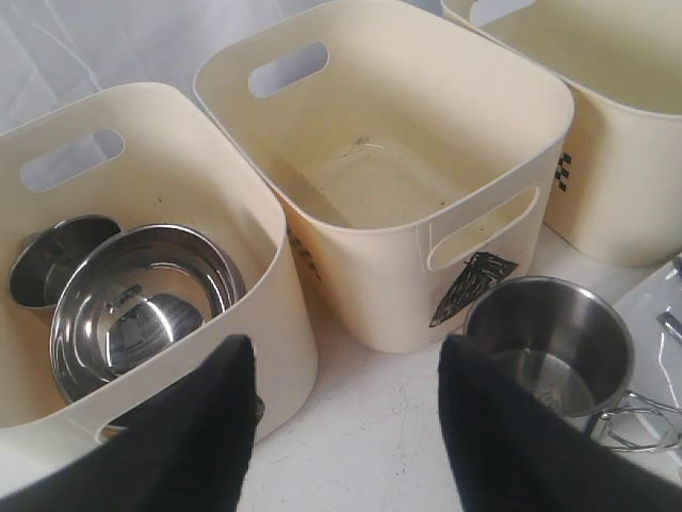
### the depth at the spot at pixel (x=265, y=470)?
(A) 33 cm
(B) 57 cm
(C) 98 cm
A

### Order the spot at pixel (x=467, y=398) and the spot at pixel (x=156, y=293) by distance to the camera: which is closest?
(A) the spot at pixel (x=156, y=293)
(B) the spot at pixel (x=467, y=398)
B

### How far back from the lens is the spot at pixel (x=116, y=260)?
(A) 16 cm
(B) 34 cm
B

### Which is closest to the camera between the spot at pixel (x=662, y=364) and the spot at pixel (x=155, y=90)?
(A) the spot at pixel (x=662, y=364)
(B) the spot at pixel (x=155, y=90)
A

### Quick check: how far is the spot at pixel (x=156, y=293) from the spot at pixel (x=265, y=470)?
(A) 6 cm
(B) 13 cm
B

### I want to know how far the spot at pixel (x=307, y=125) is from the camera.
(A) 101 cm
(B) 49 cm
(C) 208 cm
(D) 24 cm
B

